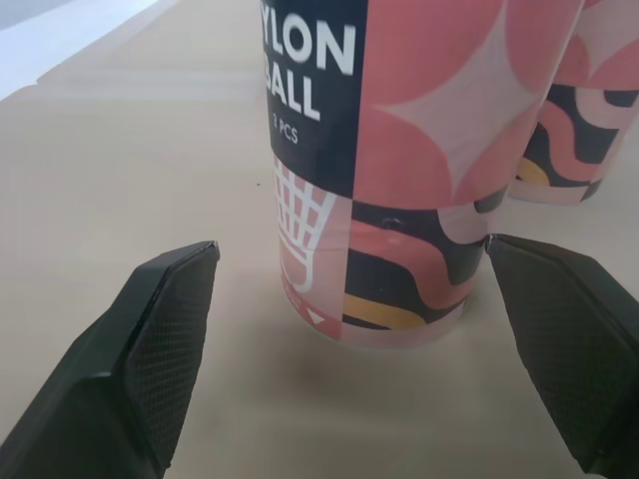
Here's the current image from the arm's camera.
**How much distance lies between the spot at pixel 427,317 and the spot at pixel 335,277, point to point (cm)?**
2.8 centimetres

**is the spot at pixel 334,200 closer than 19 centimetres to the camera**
yep

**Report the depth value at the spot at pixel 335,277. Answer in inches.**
3.9 inches

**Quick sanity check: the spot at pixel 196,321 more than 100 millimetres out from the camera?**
nope

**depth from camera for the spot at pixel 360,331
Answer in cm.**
10.8 centimetres

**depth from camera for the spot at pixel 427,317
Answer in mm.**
104 millimetres

